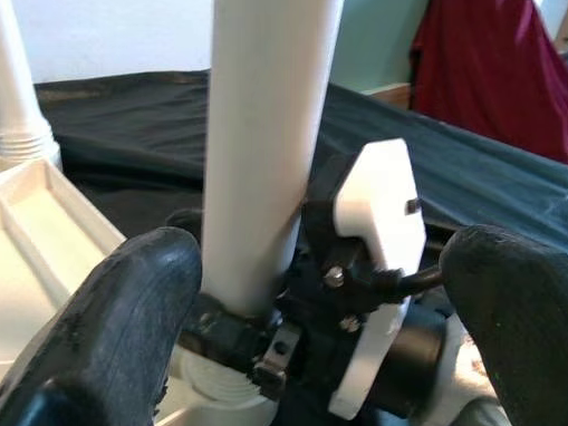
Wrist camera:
Prompt: Taking point (282, 96) as the closer one, how much farther is point (107, 47)? Report lengths in m. No need to be exact.
Response: 0.59 m

Prompt: camera to the leg at pixel (270, 124) distance pls
Report lengths in m. No need to be exact.
Response: 0.15 m

Prompt: Which one is closer to the lens, point (347, 296) or point (13, 202), in this image?
Response: Point (347, 296)

Prompt: Which object, point (448, 168) or point (76, 48), has more distance to the camera?
Response: Point (76, 48)

